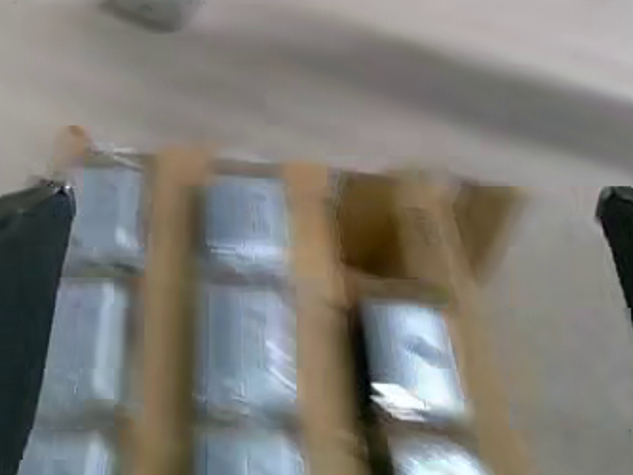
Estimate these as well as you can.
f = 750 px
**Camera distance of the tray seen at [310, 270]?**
23.3 cm

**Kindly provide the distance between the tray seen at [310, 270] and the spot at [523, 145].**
18.4 cm

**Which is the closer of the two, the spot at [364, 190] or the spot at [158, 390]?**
the spot at [158, 390]

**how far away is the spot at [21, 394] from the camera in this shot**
8.2 cm

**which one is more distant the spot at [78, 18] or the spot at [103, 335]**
the spot at [78, 18]

